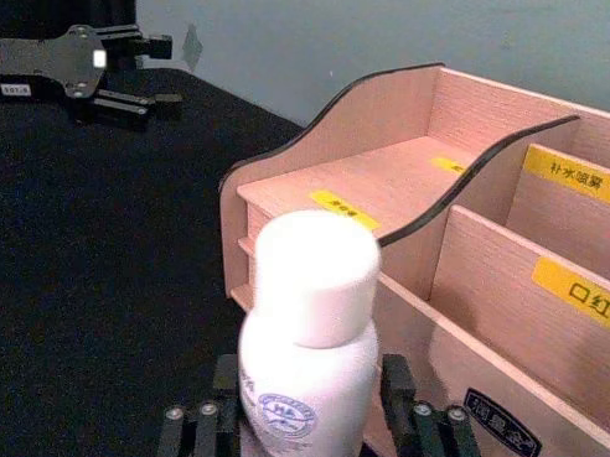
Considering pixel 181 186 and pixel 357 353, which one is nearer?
pixel 357 353

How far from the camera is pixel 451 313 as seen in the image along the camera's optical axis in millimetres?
263

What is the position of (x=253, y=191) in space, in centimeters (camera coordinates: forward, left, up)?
(29.2, 3.1, 2.2)

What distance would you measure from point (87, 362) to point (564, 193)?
28.0 cm

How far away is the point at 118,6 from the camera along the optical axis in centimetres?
88.4

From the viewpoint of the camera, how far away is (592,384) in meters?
0.209

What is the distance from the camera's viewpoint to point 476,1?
405mm

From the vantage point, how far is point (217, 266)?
14.42 inches

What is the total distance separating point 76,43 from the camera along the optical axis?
0.349 m

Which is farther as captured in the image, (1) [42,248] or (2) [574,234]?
(1) [42,248]

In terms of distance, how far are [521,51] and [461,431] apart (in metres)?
0.349

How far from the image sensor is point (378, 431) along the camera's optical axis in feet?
0.808

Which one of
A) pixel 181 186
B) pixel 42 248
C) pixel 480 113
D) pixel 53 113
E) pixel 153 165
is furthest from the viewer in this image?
pixel 53 113

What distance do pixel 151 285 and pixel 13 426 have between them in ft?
0.406

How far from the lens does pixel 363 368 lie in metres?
0.145

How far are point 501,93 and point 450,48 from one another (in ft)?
0.442

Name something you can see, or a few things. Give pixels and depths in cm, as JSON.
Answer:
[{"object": "bottle", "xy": [313, 356], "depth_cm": 13.6}]

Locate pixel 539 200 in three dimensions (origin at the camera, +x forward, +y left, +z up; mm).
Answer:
(268, -128, 16)
